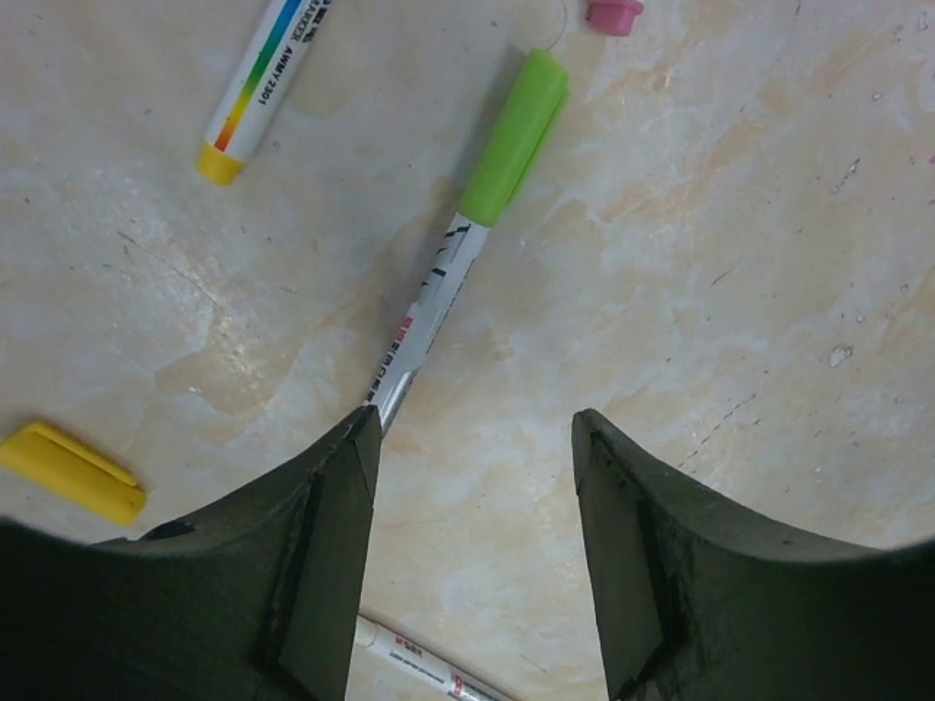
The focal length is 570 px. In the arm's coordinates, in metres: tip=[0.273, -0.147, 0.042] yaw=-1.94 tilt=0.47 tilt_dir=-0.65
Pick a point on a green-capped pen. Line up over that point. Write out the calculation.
Green-capped pen: pixel (536, 101)
Where the gripper would land: (466, 372)
Offset right in the picture ≈ 0.017 m
Offset up in the picture ≈ 0.077 m
Picture right, in the arm's axes = (cos(yaw), sin(yaw)) = (cos(-1.94), sin(-1.94)) = (-0.361, -0.933)
Picture up, in the arm's axes = (-sin(yaw), cos(yaw)) = (0.933, -0.361)
Move = offset right * picture right + offset up * picture up = 0.017 * (-0.361, -0.933) + 0.077 * (0.933, -0.361) = (0.066, -0.044) m
New position = tip + move = (0.273, -0.147) + (0.066, -0.044) = (0.339, -0.191) m
Length of the move = sqrt(0.066^2 + (-0.044)^2) = 0.079 m
Lined up before moving (within 0.02 m)? 0.079 >= 0.02, so no
